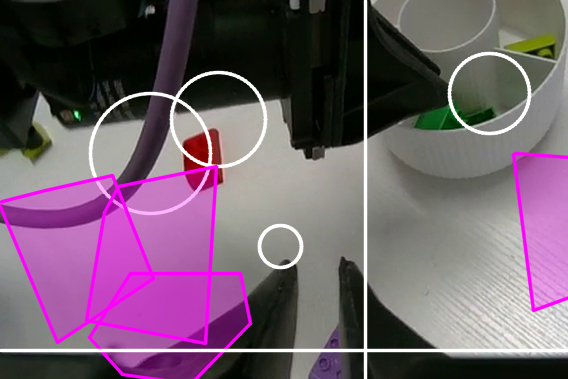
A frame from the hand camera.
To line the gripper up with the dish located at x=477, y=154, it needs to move 9.9 centimeters right.
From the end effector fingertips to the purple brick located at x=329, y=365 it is 22.5 centimeters.
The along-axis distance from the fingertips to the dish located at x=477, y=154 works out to 16.2 centimeters.
